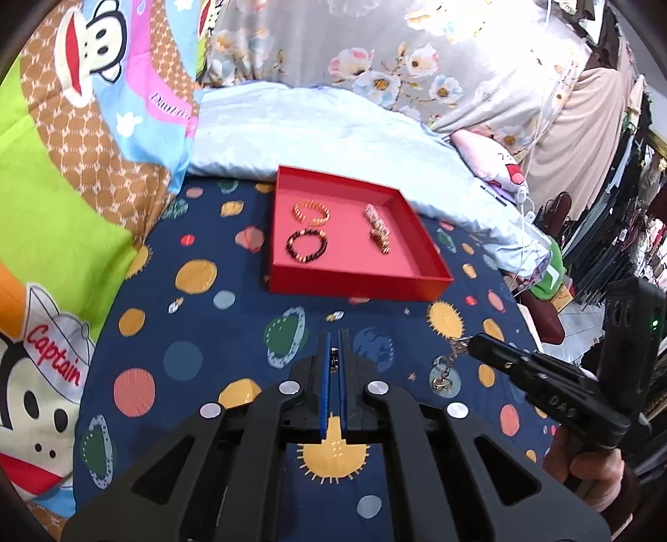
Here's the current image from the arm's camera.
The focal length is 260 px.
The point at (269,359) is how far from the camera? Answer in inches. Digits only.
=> 9.3
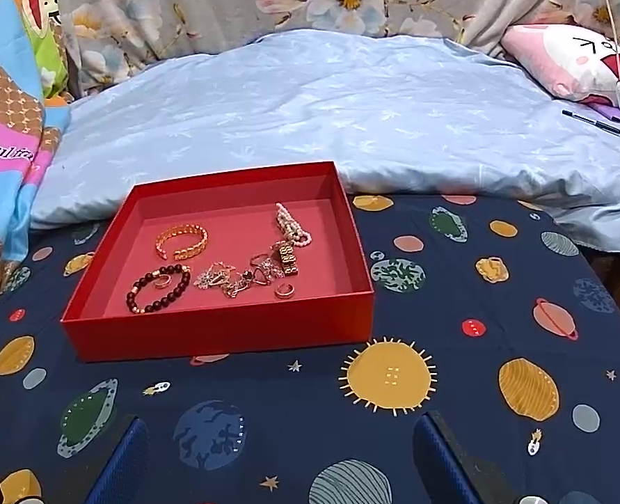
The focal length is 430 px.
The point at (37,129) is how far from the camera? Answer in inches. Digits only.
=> 24.9
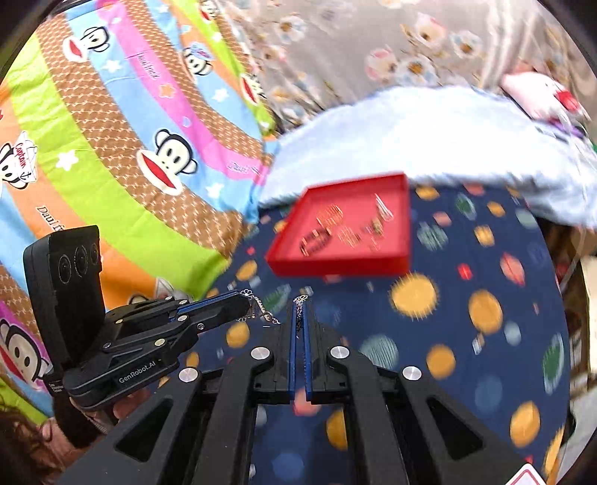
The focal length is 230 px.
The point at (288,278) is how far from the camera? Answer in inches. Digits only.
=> 16.5
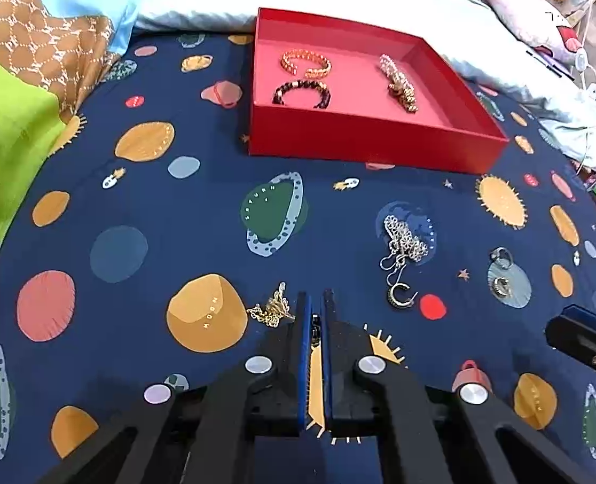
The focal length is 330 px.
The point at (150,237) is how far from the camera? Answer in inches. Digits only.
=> 7.8
